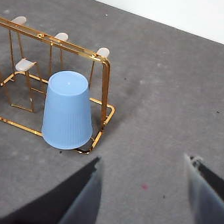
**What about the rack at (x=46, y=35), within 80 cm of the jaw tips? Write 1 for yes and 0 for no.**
1

